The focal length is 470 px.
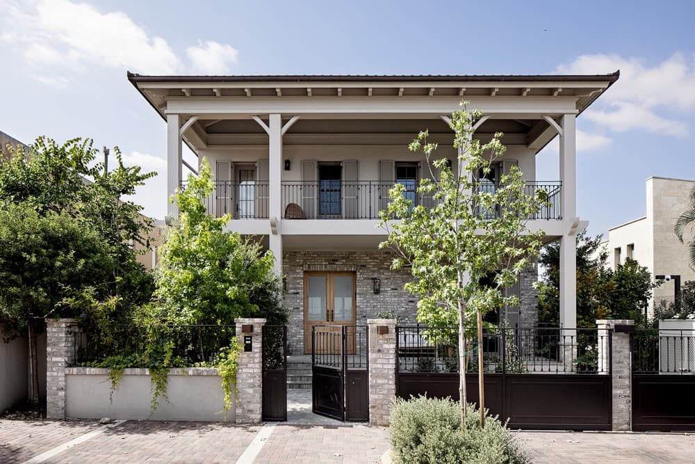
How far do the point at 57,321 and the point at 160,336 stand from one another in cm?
166

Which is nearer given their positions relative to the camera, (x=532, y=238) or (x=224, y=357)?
(x=532, y=238)

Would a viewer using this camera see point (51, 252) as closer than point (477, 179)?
No

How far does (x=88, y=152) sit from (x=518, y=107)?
951 cm

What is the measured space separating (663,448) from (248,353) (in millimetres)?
6153

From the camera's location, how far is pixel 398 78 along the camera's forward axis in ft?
34.8

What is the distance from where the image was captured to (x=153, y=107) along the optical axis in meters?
11.6

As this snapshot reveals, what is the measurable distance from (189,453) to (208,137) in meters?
9.29

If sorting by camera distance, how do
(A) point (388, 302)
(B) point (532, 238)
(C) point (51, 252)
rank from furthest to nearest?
(A) point (388, 302)
(C) point (51, 252)
(B) point (532, 238)

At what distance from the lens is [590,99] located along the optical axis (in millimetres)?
11211

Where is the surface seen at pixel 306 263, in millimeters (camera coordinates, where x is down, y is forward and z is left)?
(891, 13305, 1178)

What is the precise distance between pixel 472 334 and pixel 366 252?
580cm

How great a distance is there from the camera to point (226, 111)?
436 inches

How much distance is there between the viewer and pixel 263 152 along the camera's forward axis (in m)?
13.4

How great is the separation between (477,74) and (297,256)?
6.68 meters

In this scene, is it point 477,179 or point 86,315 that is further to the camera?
point 86,315

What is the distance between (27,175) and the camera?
884cm

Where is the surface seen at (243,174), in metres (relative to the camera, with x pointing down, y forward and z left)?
(-1.66, 13.58, 3.02)

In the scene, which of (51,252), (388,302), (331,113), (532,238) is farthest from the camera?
(388,302)

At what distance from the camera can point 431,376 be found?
7.38 meters

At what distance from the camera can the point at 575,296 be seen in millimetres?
10695

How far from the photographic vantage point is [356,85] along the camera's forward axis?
10.6 meters

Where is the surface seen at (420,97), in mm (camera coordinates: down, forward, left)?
(-3190, 11055, -1735)
